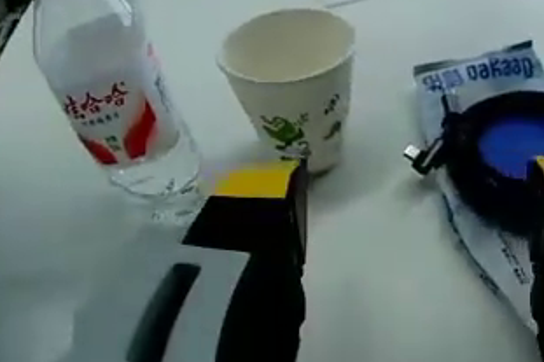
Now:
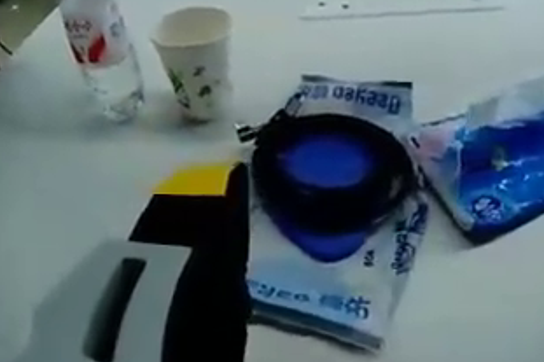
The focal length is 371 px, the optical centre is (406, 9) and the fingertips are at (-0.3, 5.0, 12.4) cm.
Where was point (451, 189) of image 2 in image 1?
out of view
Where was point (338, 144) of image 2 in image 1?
[522, 125]
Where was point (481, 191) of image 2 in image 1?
out of view
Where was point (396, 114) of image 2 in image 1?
[532, 77]
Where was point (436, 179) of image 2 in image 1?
out of view
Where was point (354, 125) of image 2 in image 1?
[526, 99]
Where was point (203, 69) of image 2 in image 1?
[337, 99]
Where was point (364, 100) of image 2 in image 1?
[501, 72]
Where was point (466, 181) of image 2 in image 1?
out of view
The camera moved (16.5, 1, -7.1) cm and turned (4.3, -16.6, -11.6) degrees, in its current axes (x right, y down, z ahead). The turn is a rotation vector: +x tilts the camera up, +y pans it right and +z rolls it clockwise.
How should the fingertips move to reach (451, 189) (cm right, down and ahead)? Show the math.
Same point in image 1: out of view, so can't triangulate
Depth ≈ 21.8 cm
Right of the camera ≈ 2.9 cm
Down from the camera ≈ 11.6 cm
From the fingertips = (right, down, depth) - fingertips = (2.9, 11.6, 21.8) - (-0.3, 5.0, 12.4) = (3.2, 6.6, 9.4) cm
Between the fingers? no
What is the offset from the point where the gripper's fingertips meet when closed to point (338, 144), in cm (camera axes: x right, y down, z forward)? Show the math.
Same point in image 1: (522, 125)
Lens distortion: significant, but it mostly cancels in the depth
Without the rotation = (522, 125) rotated by (-4.3, 16.6, 11.6) degrees = (626, 212)
Disparity in x = 626 - 338 = 288 px
Pixels from centre = 626 - 406 = 220 px
Depth = (focal length * move right - pixels from centre * move ahead) / disparity = (371 * 16.5 - 220 * (-7.1)) / 288 = (6121.5 - (-1562)) / 288 = 7683.5 / 288 = 26.7 cm
Right of the camera ≈ -5.2 cm
Down from the camera ≈ 10.3 cm
From the fingertips = (right, down, depth) - fingertips = (-5.2, 10.3, 26.7) - (-0.3, 5.0, 12.4) = (-4.9, 5.3, 14.3) cm
Between the fingers? no
